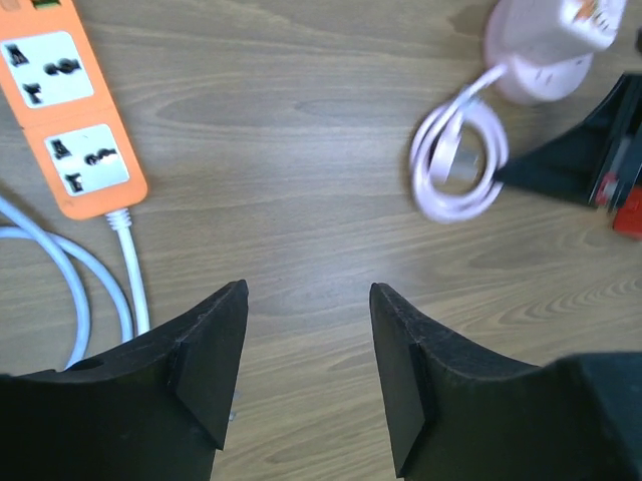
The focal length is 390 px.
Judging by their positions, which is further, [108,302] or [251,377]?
[251,377]

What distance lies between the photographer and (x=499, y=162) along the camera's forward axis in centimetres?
35.4

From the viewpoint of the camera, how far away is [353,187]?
316 millimetres

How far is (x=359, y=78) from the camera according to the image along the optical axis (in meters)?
0.304

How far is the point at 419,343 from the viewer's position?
0.086 metres

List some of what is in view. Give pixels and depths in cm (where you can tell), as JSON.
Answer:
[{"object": "orange power strip", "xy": [69, 110], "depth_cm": 21.3}, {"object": "pink socket", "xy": [542, 80], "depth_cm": 33.2}, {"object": "white cable", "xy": [72, 276]}]

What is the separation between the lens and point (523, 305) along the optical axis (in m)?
0.408

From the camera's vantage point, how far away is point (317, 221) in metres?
0.310

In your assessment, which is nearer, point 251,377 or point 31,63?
point 31,63

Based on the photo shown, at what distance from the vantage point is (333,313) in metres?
0.328

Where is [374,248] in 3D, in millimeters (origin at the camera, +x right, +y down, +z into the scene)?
(43, 2, 332)

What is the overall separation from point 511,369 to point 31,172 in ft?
0.909

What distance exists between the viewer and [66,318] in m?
0.255

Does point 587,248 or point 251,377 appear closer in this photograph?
point 251,377

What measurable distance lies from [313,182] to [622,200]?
0.782 ft

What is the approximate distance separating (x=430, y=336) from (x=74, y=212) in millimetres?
216

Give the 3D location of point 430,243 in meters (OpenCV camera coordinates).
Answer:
(0.096, -0.003, 0.353)

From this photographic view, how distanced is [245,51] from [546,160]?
0.846ft
